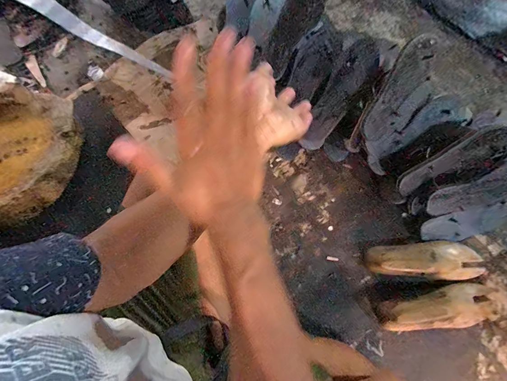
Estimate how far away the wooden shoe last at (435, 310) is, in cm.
56.1
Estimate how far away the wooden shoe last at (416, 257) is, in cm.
58.7
